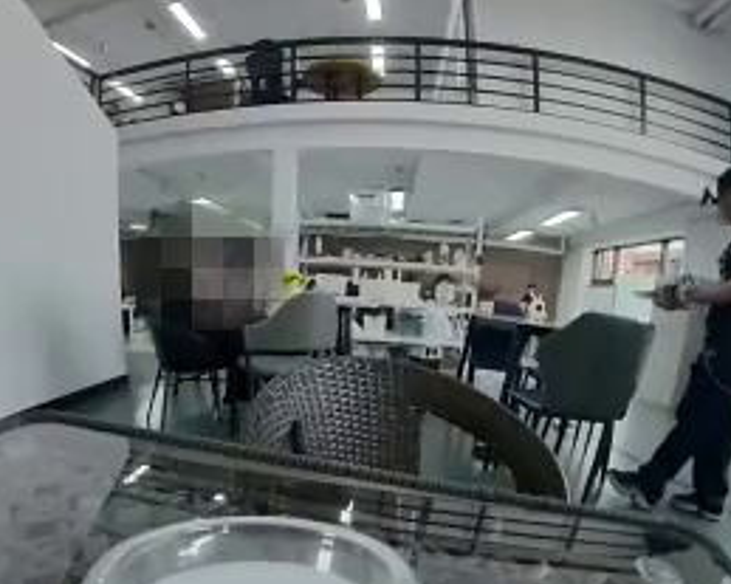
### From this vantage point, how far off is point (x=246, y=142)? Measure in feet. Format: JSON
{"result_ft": 14.1}

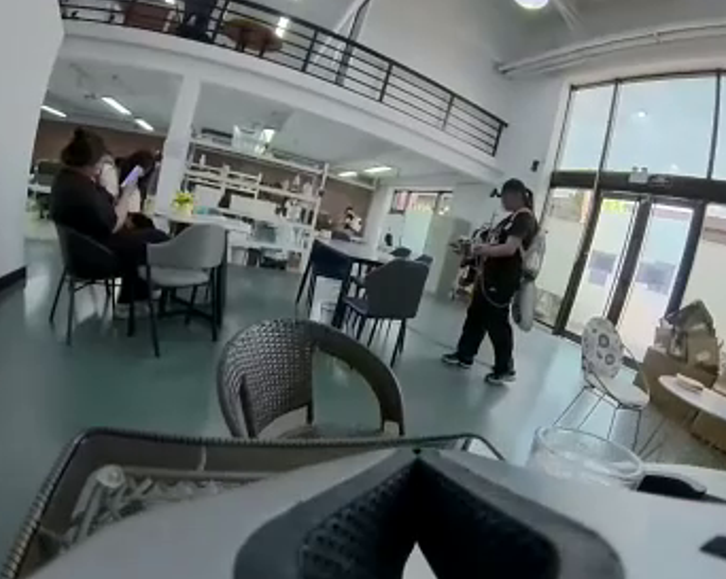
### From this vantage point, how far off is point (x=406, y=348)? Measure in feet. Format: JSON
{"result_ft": 8.6}

